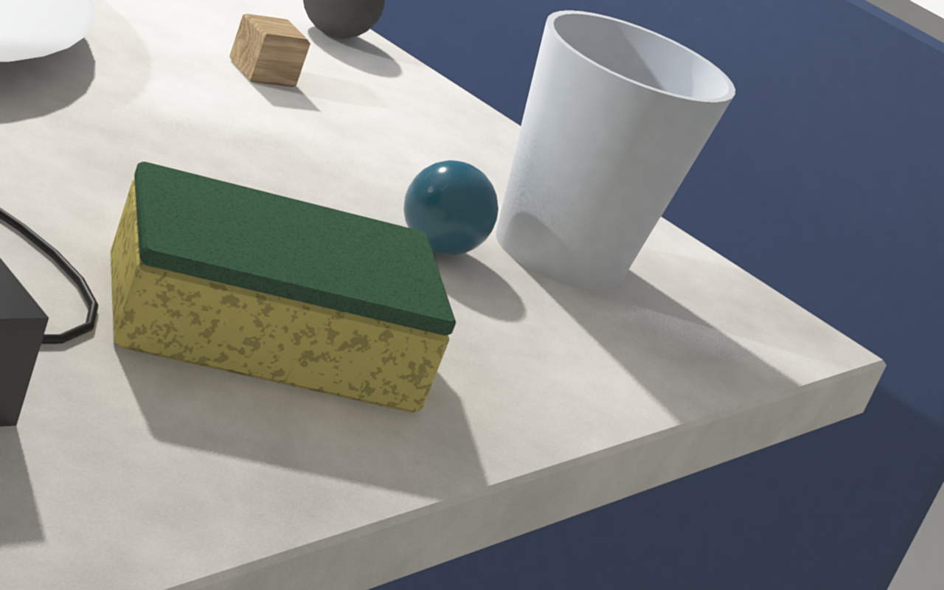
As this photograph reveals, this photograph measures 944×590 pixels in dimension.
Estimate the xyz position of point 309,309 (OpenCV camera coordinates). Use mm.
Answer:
(-56, 5, 707)

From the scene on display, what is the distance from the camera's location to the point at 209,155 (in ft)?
2.874

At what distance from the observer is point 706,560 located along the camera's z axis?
45.07 inches

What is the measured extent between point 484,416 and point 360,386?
2.12 inches

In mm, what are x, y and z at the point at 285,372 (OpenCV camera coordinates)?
(-65, 27, 717)

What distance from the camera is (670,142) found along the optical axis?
2.804ft

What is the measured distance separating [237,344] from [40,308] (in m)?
0.098

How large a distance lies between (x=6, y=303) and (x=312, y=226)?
0.511ft

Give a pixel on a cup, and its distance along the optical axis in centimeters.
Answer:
[604,146], 85.3 centimeters

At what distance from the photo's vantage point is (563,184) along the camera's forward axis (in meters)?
0.866

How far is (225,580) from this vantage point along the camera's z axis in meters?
0.608

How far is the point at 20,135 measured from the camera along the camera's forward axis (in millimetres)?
828

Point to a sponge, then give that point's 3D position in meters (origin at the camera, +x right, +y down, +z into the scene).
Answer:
[277, 289], at (-0.066, -0.002, 0.701)

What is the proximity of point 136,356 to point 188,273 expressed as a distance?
0.115 feet

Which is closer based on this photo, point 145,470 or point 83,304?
point 145,470

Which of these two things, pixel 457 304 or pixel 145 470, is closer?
pixel 145 470

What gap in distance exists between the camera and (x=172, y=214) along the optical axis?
717 mm

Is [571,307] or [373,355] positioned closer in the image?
[373,355]

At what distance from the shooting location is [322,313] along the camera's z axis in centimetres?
70.9
